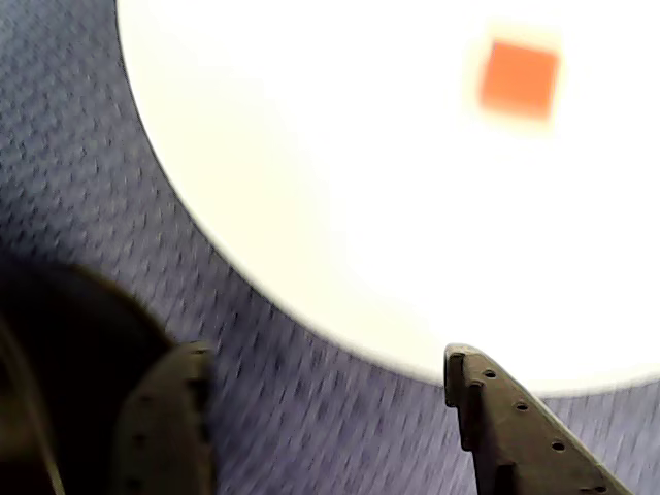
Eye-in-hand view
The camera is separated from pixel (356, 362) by 195 millimeters.
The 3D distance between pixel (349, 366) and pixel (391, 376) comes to 15 millimeters.
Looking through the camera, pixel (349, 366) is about 195 millimeters away.
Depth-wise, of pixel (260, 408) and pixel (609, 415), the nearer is pixel (609, 415).
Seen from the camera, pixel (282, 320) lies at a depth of 203 millimeters.
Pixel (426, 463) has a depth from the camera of 187 millimeters.
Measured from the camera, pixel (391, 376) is 192 millimeters away.
